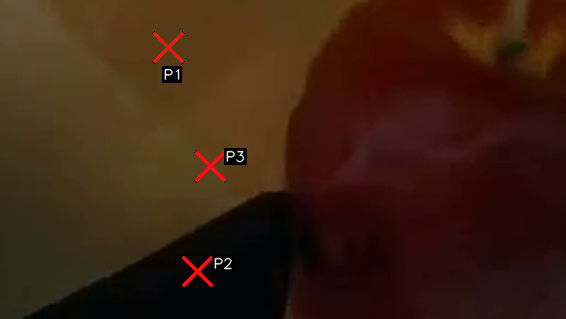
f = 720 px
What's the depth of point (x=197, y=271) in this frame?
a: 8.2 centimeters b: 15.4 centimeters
a
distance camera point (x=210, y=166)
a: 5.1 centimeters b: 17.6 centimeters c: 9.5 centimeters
b
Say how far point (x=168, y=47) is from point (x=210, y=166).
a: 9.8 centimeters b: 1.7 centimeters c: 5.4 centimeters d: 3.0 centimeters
d
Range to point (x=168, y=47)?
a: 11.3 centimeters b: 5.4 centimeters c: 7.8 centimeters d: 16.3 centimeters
d
